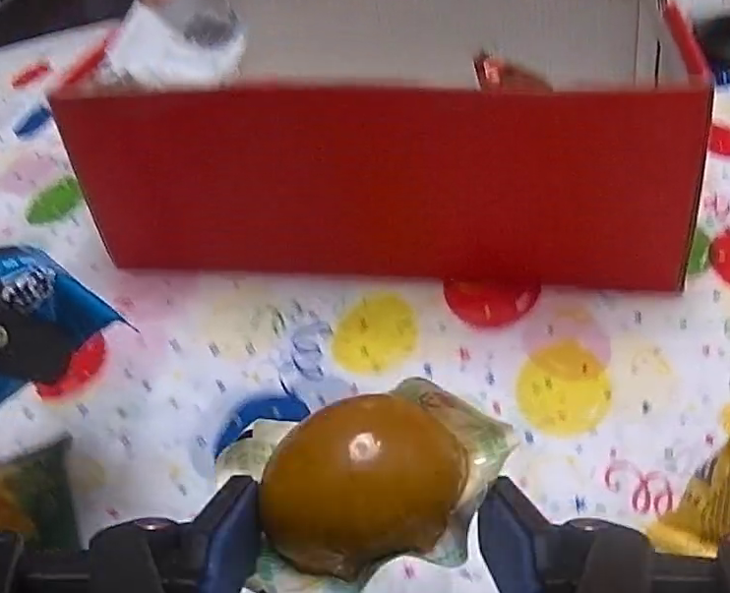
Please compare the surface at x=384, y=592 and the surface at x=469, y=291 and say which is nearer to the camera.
surface at x=384, y=592

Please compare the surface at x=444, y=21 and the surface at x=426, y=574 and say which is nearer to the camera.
surface at x=426, y=574

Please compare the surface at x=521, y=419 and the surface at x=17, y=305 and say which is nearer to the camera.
surface at x=17, y=305

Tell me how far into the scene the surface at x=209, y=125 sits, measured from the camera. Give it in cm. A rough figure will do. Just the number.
29

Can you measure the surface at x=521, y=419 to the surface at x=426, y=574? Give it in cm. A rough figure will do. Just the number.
7

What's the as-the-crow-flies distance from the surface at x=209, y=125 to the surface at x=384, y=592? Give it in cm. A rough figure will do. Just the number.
19

